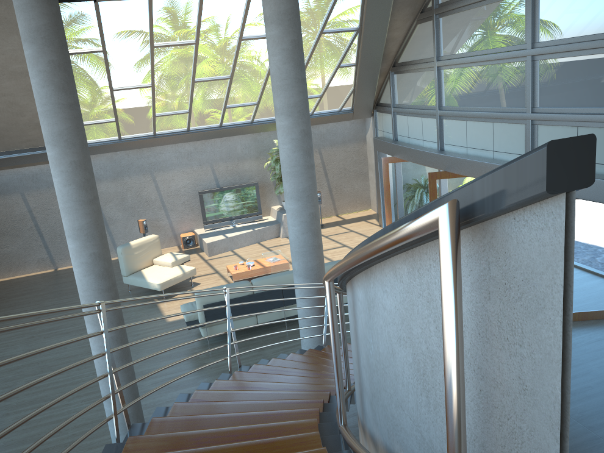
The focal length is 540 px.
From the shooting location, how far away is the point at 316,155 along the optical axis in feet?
49.2

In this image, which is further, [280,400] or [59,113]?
[59,113]

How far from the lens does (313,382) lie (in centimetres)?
422

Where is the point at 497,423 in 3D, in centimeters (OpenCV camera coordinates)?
(44, 44, 121)

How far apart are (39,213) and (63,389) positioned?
6.68 meters

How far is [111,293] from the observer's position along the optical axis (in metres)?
5.56

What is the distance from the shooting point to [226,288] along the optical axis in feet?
15.1

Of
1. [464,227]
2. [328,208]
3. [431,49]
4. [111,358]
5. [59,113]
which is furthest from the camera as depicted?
[328,208]

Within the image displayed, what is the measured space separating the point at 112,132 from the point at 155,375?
6151 mm

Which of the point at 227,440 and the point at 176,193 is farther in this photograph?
the point at 176,193

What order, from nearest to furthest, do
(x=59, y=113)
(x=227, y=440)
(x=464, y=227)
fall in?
(x=464, y=227) → (x=227, y=440) → (x=59, y=113)

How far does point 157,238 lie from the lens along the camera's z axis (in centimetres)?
1145

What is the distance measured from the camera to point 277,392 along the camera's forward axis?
3.67m

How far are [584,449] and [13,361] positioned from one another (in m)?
5.43

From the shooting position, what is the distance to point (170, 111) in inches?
452

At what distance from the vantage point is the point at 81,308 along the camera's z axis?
8.49ft

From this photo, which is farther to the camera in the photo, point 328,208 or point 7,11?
point 328,208

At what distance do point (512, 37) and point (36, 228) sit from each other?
11116 mm

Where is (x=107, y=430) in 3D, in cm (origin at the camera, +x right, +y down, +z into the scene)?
(-234, 246, 650)

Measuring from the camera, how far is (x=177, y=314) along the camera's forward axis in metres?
3.83

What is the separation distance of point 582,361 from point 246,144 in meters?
9.74

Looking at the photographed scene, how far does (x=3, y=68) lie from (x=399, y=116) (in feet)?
25.7

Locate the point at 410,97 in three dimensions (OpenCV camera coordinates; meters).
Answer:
(2.29, -2.70, 11.39)
